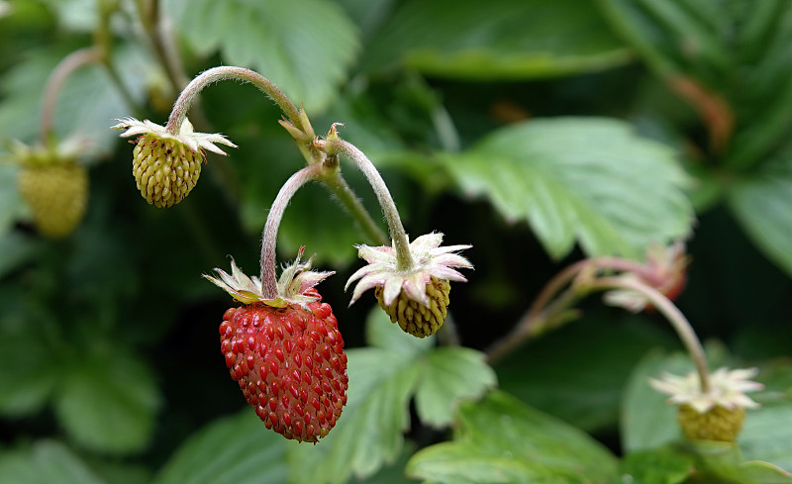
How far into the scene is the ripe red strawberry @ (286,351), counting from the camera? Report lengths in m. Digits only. 0.107
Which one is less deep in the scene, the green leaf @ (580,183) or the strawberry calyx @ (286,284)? strawberry calyx
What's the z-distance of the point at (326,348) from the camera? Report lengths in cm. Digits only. 10.9
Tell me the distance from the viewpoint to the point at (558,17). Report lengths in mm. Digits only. 190
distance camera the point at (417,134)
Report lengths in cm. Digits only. 17.8
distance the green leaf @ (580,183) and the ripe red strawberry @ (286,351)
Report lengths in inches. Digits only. 2.7
